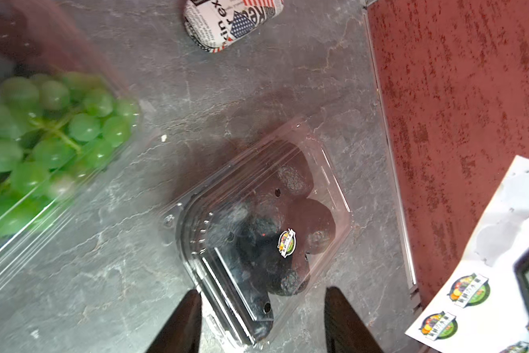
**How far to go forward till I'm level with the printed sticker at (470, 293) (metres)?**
Approximately 0.036 metres.

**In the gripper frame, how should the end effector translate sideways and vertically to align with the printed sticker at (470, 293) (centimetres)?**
Right 11.4 centimetres, then down 4.5 centimetres.

